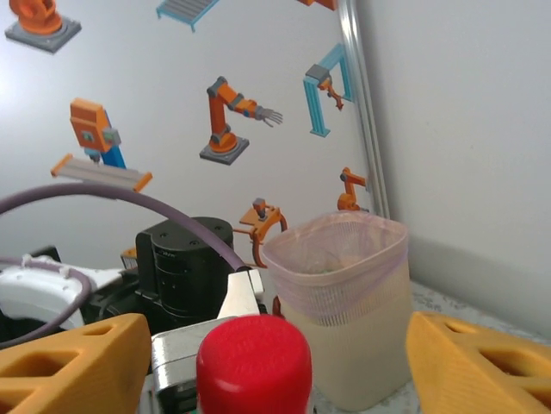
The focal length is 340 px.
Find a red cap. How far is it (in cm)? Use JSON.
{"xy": [254, 363], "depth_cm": 8.7}
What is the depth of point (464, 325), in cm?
8.2
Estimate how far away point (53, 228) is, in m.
0.679
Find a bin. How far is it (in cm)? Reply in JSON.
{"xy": [340, 302], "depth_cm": 54.3}
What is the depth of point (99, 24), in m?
0.663
